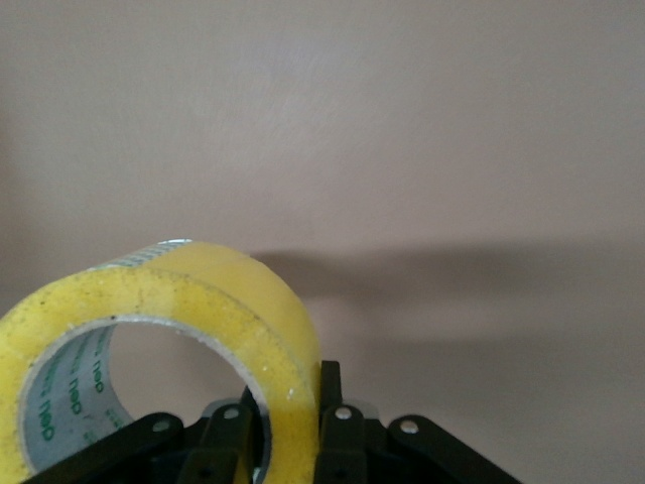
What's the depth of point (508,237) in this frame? 22.2 cm.
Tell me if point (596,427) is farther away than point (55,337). Yes.
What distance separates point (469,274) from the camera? 22.7 cm.
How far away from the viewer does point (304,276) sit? 24.0 cm.
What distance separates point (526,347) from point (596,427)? 6.4 cm.
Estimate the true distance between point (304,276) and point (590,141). 17.6 cm.
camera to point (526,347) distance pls 22.9 cm.
